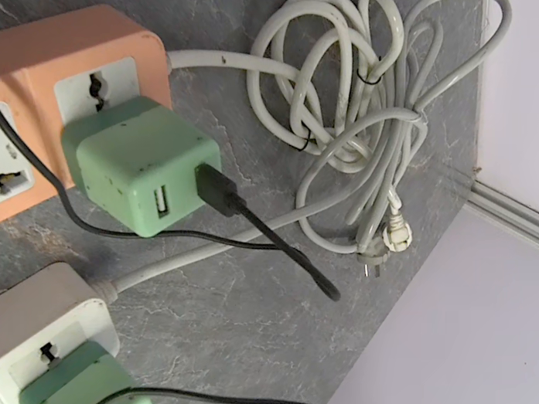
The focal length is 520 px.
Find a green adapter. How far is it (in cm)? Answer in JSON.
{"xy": [133, 150], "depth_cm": 18.5}
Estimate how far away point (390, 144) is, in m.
0.373
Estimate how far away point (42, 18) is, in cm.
19.9
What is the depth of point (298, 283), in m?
0.480
